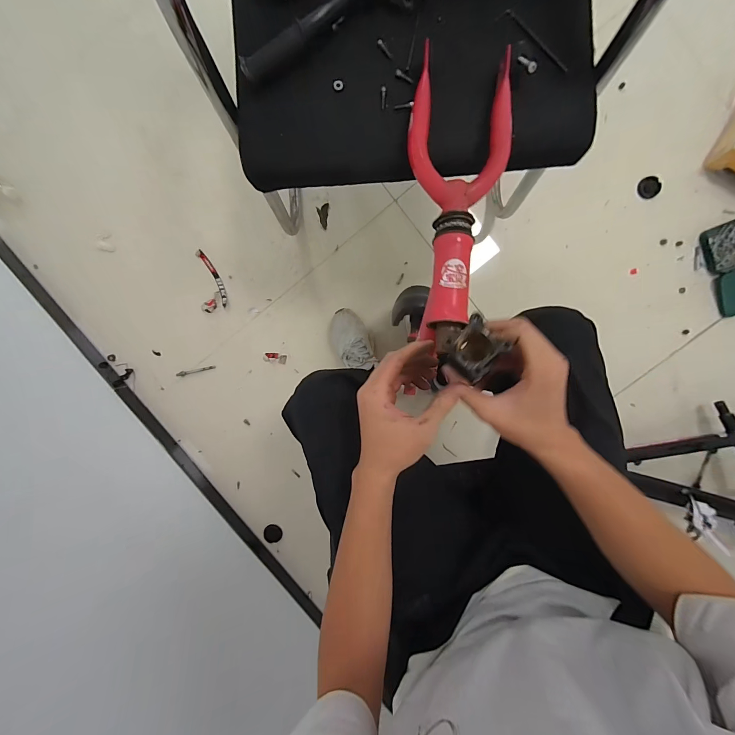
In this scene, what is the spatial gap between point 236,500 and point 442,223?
36.94 inches

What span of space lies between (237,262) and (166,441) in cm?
55.2

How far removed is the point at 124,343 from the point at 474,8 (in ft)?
3.46

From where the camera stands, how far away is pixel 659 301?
89.1 cm

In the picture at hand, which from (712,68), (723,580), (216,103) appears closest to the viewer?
(723,580)

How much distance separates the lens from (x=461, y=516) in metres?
0.46

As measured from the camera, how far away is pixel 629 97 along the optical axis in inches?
32.45

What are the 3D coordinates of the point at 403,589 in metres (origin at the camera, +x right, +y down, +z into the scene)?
(0.046, 0.286, 0.420)

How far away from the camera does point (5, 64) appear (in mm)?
902

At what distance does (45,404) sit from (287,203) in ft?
2.42

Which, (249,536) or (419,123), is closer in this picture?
(419,123)

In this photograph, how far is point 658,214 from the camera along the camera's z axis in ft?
2.83

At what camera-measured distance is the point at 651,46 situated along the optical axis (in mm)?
777

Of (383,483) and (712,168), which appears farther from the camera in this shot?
(712,168)

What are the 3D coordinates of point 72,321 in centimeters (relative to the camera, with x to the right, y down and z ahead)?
(-83.7, -12.9, 92.8)

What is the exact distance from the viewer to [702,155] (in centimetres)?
83.4

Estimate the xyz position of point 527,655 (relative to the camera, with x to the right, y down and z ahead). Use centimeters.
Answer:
(13.3, 24.0, 27.3)

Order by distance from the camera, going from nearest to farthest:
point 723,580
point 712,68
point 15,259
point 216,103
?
1. point 723,580
2. point 216,103
3. point 712,68
4. point 15,259

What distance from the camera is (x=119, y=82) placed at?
868 millimetres

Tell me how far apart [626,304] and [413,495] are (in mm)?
862

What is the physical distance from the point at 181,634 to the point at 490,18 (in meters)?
1.28

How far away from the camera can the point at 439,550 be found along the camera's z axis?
1.429 feet

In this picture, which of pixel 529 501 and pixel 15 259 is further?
pixel 15 259
